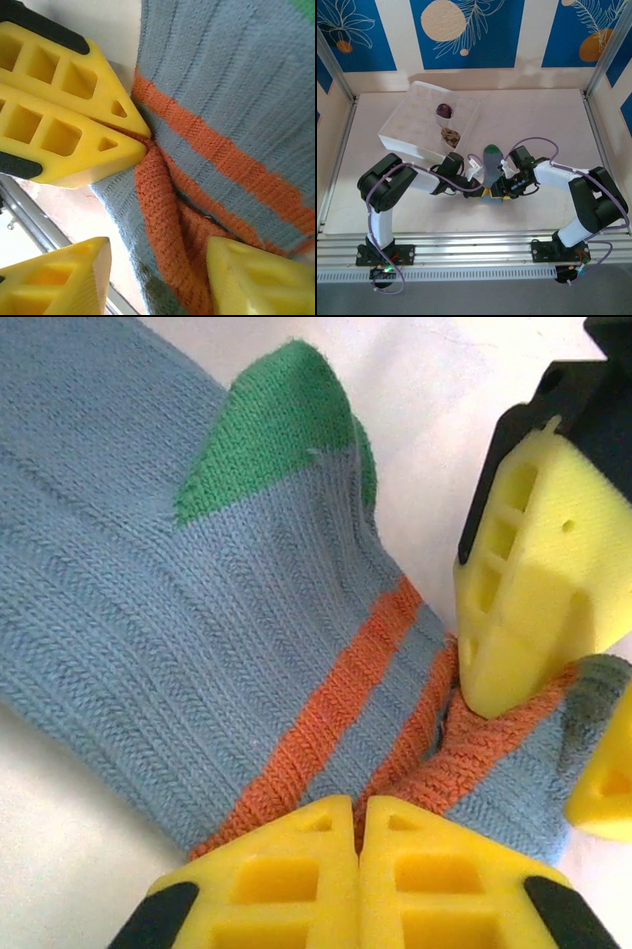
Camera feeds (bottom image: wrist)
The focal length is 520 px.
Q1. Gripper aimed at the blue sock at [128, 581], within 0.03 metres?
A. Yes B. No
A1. B

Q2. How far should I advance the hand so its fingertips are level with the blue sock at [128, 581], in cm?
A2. 1.1 centimetres

